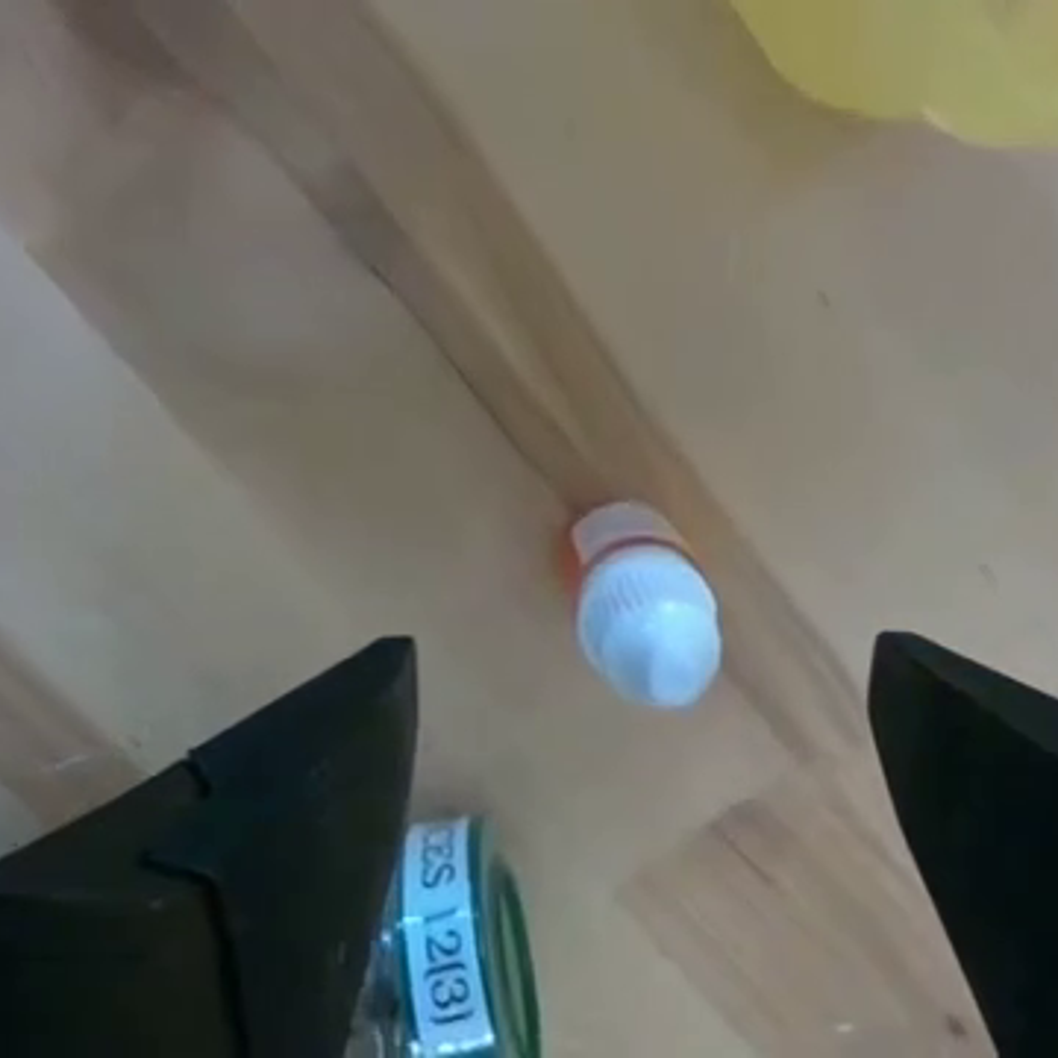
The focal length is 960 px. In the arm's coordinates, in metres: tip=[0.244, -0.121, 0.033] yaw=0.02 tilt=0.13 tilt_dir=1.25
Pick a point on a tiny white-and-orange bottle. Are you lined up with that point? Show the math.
Tiny white-and-orange bottle: pixel (645, 592)
Going straight down, the gripper lands at: (663, 677)
Gap right in the image ≈ -0.002 m
Gap up in the image ≈ 0.009 m
Image right, in the arm's axes = (cos(yaw), sin(yaw)) = (cos(0.02), sin(0.02)) = (1.000, 0.020)
Image up, in the arm's axes = (-sin(yaw), cos(yaw)) = (-0.020, 1.000)
Move = gap right × image right + gap up × image up = -0.002 × (1.000, 0.020) + 0.009 × (-0.020, 1.000) = (-0.002, 0.009) m
New position = tip + move = (0.244, -0.121) + (-0.002, 0.009) = (0.242, -0.112) m
Distance to move = √((-0.002)² + 0.009²) = 0.009 m
Lined up (within 0.02 m)? 0.009 < 0.02, so yes
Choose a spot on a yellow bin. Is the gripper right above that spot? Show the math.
Yellow bin: pixel (1024, 72)
Going straight down, the gripper lands at: (663, 677)
Gap right in the image ≈ 0.026 m
Gap up in the image ≈ 0.061 m
Image right, in the arm's axes = (cos(yaw), sin(yaw)) = (cos(0.02), sin(0.02)) = (1.000, 0.020)
Image up, in the arm's axes = (-sin(yaw), cos(yaw)) = (-0.020, 1.000)
Move = gap right × image right + gap up × image up = 0.026 × (1.000, 0.020) + 0.061 × (-0.020, 1.000) = (0.025, 0.062) m
New position = tip + move = (0.244, -0.121) + (0.025, 0.062) = (0.269, -0.059) m
Distance to move = √(0.025² + 0.062²) = 0.067 m
Lined up (within 0.02 m)? 0.067 ≥ 0.02, so no
